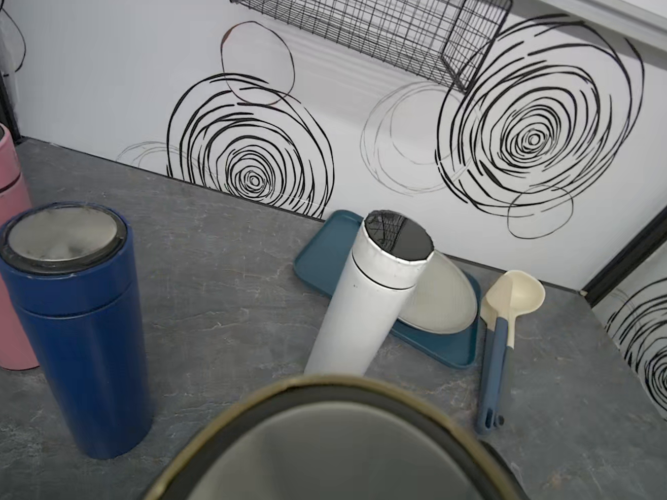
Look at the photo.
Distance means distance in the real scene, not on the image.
<question>Measure how far pixel (336, 126) and pixel (587, 422) are from each other.</question>
<answer>22.7in</answer>
<question>Pixel (629, 343): more than 52in from the lens or not?</question>
<answer>No</answer>
<question>Give me the range from the camera to pixel (261, 49).</question>
<answer>21.1in</answer>
<question>Compute the depth of pixel (566, 71) in camera coordinates.</question>
<answer>20.4in</answer>
<question>Estimate the distance from the camera to pixel (542, 363).</question>
<answer>21.6in</answer>
<question>Taking 12in as the threshold, is pixel (336, 126) beyond it from the camera?</question>
<answer>Yes</answer>
<question>Depth of pixel (236, 86) from the viewer?</question>
<answer>22.5in</answer>
